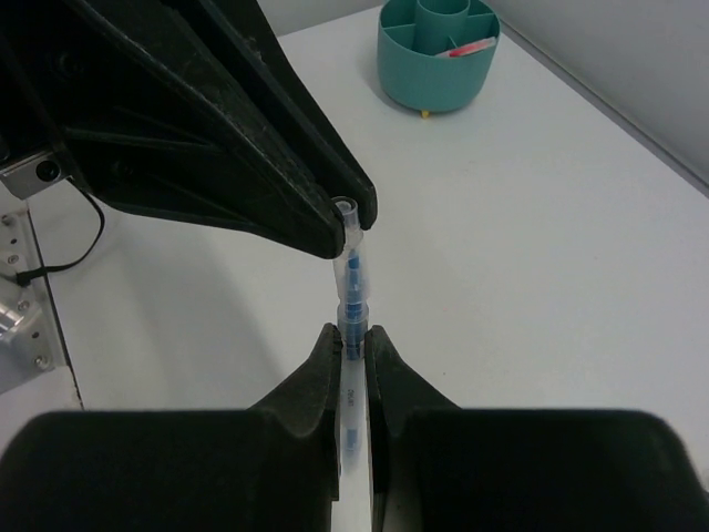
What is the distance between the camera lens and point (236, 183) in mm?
113

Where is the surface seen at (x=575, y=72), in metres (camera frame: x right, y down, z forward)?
(0.333, -0.303, 0.666)

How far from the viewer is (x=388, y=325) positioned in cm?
42.0

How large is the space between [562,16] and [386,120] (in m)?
0.346

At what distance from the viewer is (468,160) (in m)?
0.534

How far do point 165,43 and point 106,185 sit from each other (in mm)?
53

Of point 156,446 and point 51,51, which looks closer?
point 156,446

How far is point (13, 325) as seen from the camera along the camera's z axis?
0.386m

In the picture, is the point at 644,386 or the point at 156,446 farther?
the point at 644,386

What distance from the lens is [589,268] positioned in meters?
0.459

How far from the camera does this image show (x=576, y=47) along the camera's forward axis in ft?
2.150

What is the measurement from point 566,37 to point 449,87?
0.943 ft

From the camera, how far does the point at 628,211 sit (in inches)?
19.68

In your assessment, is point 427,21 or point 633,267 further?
point 427,21

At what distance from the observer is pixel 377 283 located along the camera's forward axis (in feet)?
1.456

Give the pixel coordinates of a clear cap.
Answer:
(351,290)

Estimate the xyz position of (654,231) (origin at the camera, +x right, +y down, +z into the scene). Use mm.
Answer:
(332, -43, 487)

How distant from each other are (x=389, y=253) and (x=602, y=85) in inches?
17.84
